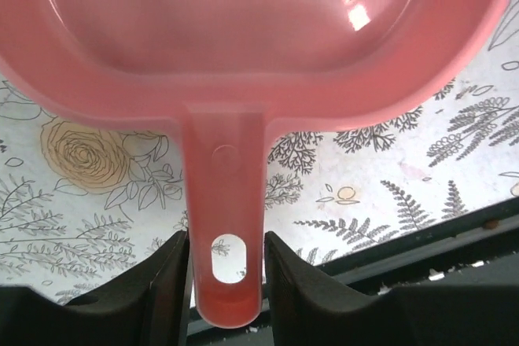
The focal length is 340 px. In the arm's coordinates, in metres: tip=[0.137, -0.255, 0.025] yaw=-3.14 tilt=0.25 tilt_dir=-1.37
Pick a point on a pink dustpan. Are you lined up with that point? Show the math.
Pink dustpan: at (224, 74)
Spot straight below the gripper: (227, 234)
Gap right in the picture ≈ -0.001 m
Gap up in the picture ≈ 0.067 m
Picture right, in the arm's axes = (cos(yaw), sin(yaw)) = (cos(-3.14), sin(-3.14)) = (-1.000, -0.002)
Picture up, in the arm's axes = (-sin(yaw), cos(yaw)) = (0.002, -1.000)
Move = gap right × picture right + gap up × picture up = -0.001 × (-1.000, -0.002) + 0.067 × (0.002, -1.000) = (0.001, -0.067) m
New position = tip + move = (0.137, -0.255) + (0.001, -0.067) = (0.138, -0.322) m
Distance to move = √(0.001² + (-0.067)²) = 0.067 m
Lined up (within 0.02 m)? 0.067 ≥ 0.02, so no
